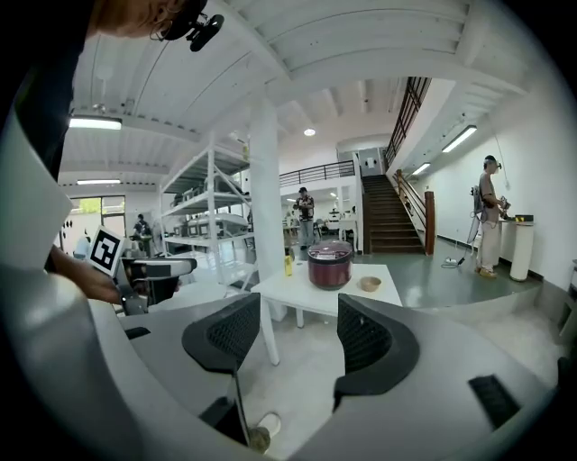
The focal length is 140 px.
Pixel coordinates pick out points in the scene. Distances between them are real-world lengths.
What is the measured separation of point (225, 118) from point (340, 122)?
701.4 centimetres

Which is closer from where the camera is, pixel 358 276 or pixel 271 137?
pixel 358 276

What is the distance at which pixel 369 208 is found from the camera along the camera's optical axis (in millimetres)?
2624

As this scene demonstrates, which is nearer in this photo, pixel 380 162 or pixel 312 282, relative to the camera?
pixel 312 282

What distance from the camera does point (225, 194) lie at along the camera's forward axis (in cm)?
116.2

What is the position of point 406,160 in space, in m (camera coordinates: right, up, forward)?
(3.200, 1.999, 3.059)

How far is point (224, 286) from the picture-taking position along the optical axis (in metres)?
0.999

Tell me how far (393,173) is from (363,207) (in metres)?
3.254

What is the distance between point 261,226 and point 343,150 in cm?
774.9

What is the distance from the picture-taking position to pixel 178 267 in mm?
178

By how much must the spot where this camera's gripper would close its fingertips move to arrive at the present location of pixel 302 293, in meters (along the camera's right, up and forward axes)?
(0.043, -0.300, 0.591)

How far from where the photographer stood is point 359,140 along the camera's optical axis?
618.6cm

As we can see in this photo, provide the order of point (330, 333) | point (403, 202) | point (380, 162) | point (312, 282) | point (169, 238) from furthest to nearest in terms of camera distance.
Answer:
point (380, 162), point (403, 202), point (169, 238), point (330, 333), point (312, 282)

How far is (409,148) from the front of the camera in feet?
8.114

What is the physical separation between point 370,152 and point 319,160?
119.63 inches

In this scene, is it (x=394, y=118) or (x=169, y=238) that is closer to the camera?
(x=169, y=238)

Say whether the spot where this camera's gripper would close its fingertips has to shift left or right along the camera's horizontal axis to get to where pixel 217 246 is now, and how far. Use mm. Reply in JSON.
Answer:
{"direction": "left", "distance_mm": 652}

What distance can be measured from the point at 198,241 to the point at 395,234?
3795 millimetres

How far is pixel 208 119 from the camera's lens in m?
1.616

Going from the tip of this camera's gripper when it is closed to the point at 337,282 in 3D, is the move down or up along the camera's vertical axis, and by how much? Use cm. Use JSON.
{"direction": "down", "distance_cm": 21.2}

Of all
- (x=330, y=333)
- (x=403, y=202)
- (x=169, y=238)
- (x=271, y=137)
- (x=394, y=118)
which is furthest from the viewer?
(x=394, y=118)

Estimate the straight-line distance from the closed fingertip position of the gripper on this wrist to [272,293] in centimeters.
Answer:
69.2

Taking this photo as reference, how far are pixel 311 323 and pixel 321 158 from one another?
25.200ft

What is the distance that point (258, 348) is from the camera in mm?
1000

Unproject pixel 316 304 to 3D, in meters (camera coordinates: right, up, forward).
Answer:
(0.099, -0.359, 0.593)

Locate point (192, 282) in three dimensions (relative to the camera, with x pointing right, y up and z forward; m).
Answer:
(-1.165, -0.598, 1.258)

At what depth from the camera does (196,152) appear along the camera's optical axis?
2.039 m
